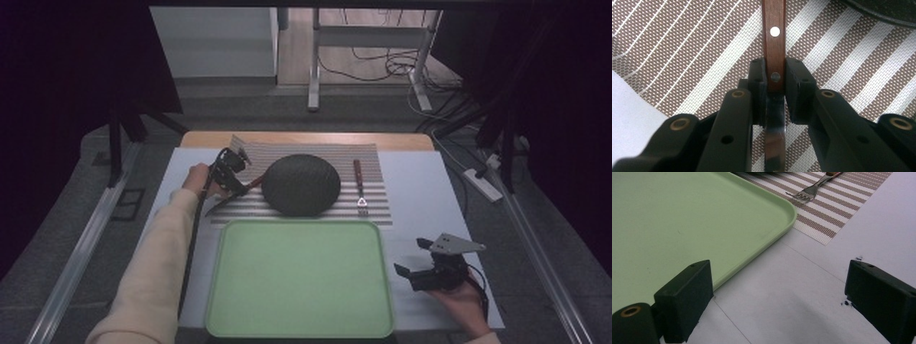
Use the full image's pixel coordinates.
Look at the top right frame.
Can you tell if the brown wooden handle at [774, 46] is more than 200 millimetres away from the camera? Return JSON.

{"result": false}

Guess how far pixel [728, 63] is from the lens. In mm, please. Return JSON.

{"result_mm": 106}

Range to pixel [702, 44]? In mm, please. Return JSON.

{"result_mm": 105}

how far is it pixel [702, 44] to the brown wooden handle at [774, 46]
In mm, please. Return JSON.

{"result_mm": 50}

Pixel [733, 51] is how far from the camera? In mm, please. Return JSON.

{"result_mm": 105}

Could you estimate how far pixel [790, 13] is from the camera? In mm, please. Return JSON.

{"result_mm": 103}

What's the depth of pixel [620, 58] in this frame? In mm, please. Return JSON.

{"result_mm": 102}

